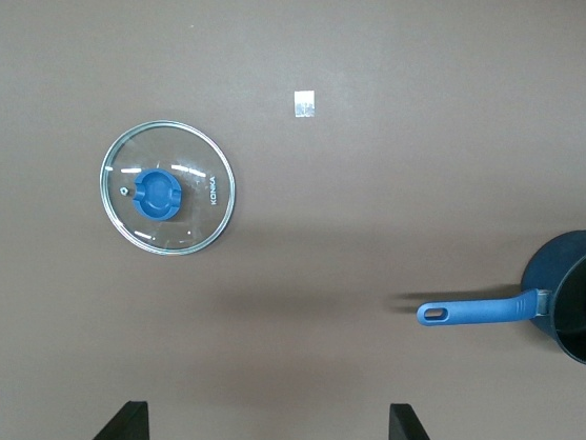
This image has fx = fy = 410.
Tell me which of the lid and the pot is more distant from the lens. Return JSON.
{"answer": "pot"}
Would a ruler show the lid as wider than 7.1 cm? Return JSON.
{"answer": true}
